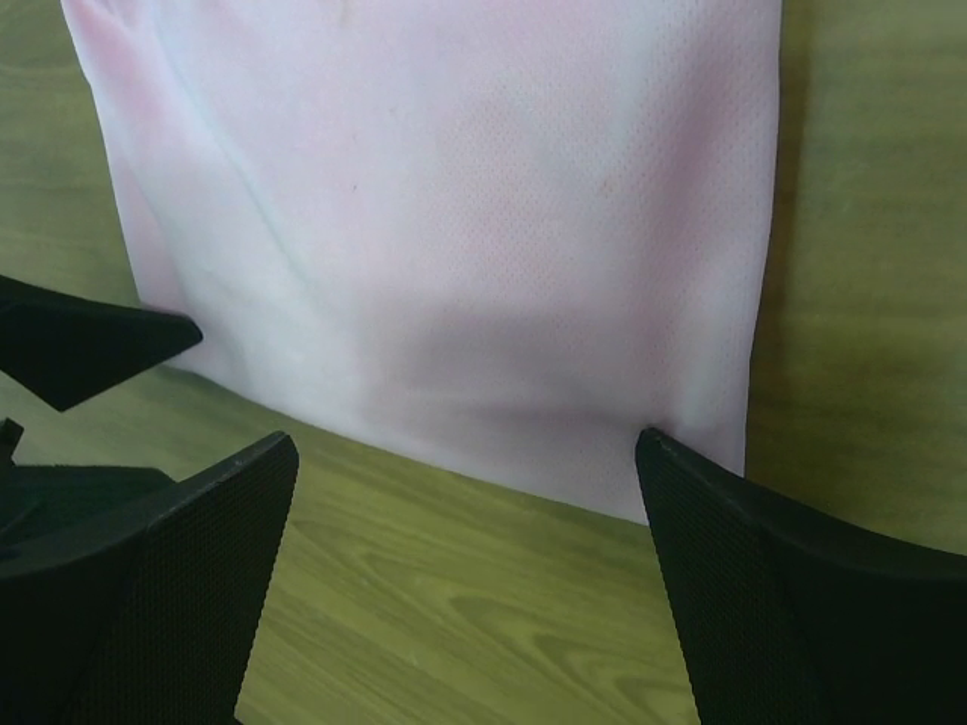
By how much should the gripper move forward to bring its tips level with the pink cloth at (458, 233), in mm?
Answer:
Around 51 millimetres.
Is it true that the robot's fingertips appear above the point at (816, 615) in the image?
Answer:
Yep.
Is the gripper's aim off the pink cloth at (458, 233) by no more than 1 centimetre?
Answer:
Nope.
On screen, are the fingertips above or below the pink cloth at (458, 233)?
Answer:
Below.
